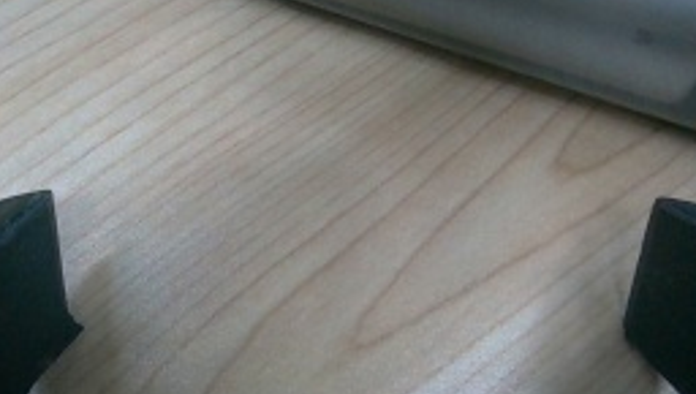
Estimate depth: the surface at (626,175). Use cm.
Its depth is about 11.5 cm.
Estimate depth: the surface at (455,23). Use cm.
Its depth is about 11.1 cm.
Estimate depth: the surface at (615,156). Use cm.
Its depth is about 11.6 cm.
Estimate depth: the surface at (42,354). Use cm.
Its depth is about 7.5 cm.
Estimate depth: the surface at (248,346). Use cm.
Its depth is about 9.5 cm.
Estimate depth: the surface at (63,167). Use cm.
Its depth is about 10.5 cm.
